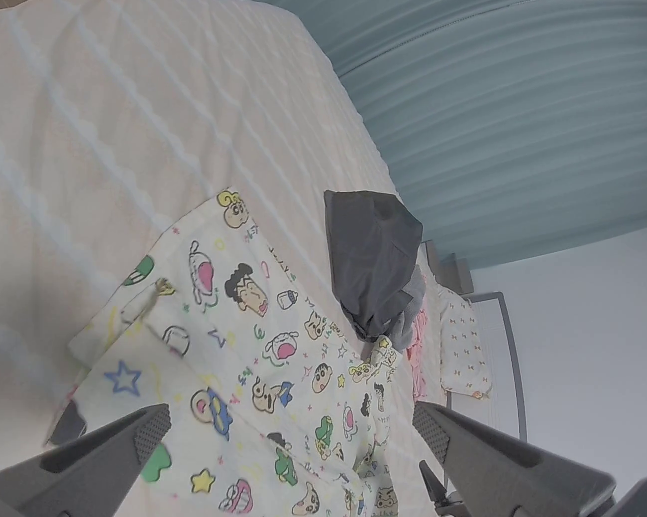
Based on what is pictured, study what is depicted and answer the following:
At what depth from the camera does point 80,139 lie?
5.91 inches

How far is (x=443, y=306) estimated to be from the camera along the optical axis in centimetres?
151.4

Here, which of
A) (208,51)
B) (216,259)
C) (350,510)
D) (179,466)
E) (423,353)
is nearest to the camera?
(179,466)

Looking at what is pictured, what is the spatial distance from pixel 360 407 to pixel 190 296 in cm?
37.2

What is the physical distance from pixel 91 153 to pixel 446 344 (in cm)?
158.8

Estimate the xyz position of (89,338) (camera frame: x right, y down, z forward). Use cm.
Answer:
(-16.1, 5.3, 13.0)

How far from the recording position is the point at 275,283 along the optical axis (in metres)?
0.318

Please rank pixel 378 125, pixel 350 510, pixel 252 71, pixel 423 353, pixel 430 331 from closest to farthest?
pixel 350 510, pixel 252 71, pixel 423 353, pixel 430 331, pixel 378 125

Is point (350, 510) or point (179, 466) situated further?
point (350, 510)

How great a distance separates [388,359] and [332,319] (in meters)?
0.225

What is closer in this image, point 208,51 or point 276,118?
point 208,51

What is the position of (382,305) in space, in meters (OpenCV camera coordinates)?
(0.110, 0.086, 0.471)

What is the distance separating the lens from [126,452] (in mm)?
51

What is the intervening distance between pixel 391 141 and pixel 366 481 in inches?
61.68

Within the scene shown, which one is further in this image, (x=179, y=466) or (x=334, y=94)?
(x=334, y=94)

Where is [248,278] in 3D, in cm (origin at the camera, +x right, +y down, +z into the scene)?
(-8.3, 2.1, 27.7)

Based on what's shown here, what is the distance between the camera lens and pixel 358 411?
417 mm

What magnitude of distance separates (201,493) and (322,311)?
28.1cm

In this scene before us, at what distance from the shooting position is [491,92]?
113.7 cm

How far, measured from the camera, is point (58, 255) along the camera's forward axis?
0.124 metres

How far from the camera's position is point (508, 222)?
166.9cm

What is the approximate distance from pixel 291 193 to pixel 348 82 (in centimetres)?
118.9

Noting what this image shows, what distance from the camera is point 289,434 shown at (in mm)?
254
